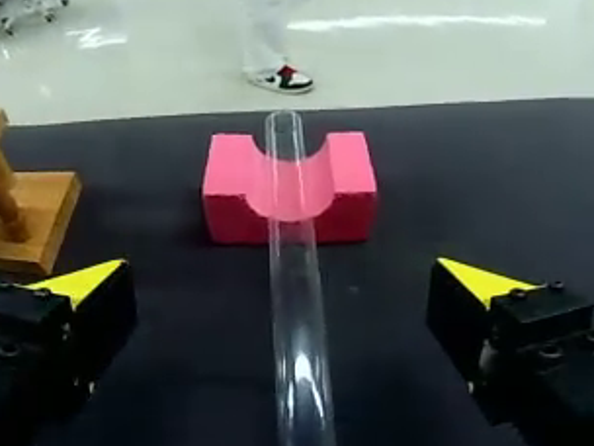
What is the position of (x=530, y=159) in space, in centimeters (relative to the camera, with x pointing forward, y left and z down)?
(24.7, -15.8, -3.5)

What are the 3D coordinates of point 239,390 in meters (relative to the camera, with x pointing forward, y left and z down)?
(0.161, 0.023, 0.071)

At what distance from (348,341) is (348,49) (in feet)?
6.529

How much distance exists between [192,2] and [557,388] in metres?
2.824

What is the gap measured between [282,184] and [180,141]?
0.320ft

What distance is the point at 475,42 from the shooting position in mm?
2000

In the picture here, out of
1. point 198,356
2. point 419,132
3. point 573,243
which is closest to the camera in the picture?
point 198,356

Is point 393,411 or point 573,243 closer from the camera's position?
point 393,411

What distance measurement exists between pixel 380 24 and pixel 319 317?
2290mm

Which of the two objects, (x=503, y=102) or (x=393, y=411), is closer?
(x=393, y=411)

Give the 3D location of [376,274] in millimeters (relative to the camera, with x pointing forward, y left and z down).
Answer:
(197, -38, 26)

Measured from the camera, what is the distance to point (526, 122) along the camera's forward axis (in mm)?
273

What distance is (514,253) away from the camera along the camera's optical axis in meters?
0.200

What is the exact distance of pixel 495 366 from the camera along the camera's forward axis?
2.98 inches

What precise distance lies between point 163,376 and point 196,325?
0.029 m

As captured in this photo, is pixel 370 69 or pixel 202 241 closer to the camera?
pixel 202 241

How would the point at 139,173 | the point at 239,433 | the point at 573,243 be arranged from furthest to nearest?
the point at 139,173 → the point at 573,243 → the point at 239,433

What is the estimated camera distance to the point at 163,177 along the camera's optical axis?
240 millimetres

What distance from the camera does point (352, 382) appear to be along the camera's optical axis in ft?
0.536

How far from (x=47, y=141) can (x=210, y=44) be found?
196.2 cm

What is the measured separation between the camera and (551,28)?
213.8 cm

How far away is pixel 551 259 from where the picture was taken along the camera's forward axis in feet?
0.643

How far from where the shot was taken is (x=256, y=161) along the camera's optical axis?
0.654 feet
